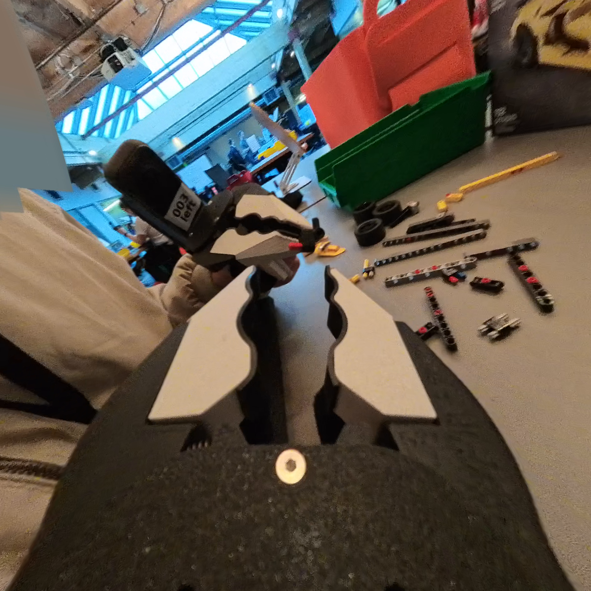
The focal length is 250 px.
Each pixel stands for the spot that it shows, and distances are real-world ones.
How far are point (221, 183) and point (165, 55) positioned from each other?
4.046m

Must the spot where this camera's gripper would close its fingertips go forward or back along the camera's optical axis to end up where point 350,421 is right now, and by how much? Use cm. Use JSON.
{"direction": "back", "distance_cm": 8.1}

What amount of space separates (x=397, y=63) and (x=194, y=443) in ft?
2.533

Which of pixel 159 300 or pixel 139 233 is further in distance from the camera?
pixel 139 233

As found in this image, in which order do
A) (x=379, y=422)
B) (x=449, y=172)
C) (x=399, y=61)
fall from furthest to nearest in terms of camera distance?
(x=399, y=61) > (x=449, y=172) > (x=379, y=422)

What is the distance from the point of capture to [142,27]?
3.722 metres

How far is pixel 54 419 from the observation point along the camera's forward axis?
178 millimetres

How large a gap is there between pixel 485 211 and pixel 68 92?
5.806 meters

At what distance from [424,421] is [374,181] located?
0.482 meters

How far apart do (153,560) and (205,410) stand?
0.028m

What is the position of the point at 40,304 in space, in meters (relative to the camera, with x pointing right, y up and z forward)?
(-0.204, -0.007, 0.198)

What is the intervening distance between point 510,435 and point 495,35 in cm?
53.9

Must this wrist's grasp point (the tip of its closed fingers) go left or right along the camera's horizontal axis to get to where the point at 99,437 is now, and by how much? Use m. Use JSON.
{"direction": "left", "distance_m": 0.045}

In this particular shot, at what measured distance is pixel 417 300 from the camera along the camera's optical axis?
246 millimetres

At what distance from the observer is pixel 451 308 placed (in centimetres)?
21.9

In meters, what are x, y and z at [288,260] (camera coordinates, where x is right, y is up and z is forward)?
(-0.008, 0.039, 0.276)

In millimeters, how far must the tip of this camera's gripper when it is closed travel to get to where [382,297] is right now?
157

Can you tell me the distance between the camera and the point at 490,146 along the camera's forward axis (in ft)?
1.413

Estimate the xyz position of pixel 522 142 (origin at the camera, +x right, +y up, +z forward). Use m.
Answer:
(0.353, 0.238, 0.384)

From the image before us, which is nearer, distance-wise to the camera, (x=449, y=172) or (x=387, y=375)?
(x=387, y=375)

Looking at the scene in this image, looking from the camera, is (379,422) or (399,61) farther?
(399,61)

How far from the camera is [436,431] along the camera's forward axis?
2.33 inches

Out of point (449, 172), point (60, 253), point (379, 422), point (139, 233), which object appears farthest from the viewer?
point (139, 233)

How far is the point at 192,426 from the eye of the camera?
6.1cm

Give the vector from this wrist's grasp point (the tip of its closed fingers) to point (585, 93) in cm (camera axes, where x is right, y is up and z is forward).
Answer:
(36.8, 24.0, 16.2)

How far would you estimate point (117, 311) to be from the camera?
25.9cm

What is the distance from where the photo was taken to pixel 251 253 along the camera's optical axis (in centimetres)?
18.8
